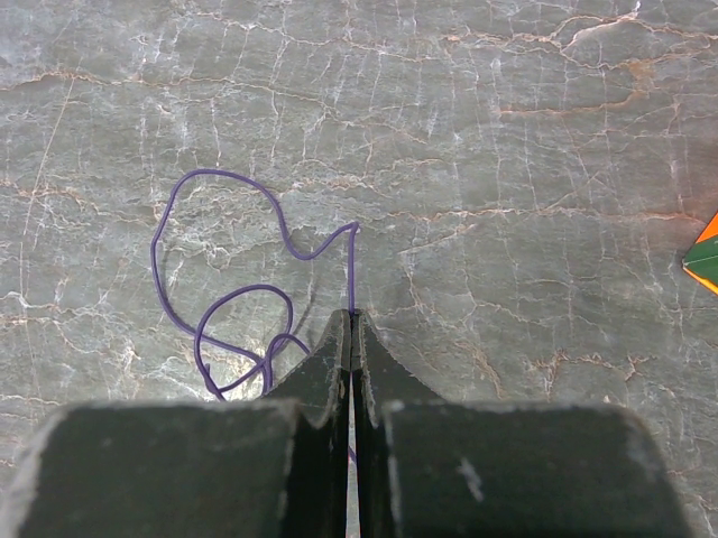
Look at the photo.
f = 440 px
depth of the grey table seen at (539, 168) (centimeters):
19.7
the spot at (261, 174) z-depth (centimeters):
20.4
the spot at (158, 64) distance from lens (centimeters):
21.7
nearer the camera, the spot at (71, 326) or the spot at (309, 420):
spot at (309, 420)
